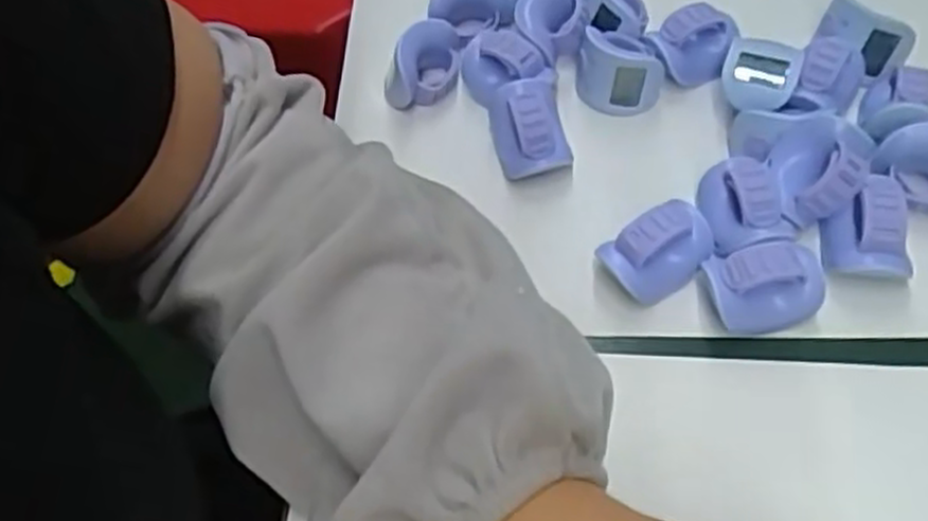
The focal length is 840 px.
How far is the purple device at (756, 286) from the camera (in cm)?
30.6
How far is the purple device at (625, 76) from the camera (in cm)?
37.3
